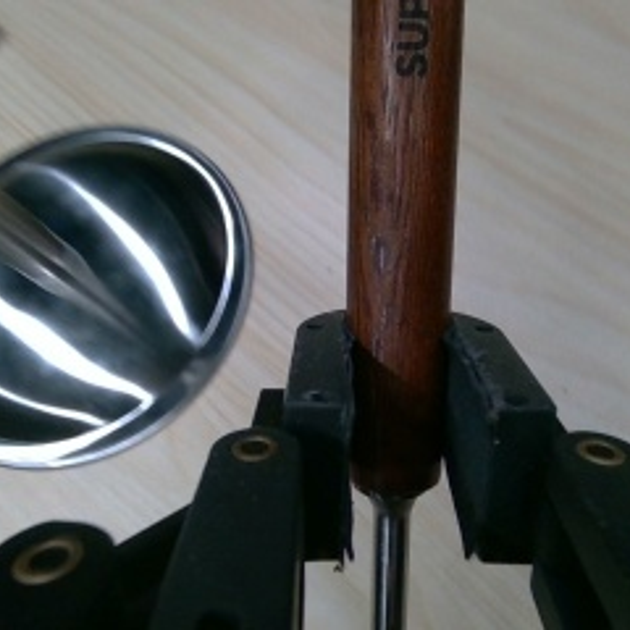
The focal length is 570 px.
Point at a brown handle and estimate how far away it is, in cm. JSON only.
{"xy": [405, 59], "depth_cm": 8.0}
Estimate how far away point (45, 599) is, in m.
0.051
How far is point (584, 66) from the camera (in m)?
0.237
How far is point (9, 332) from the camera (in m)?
0.221
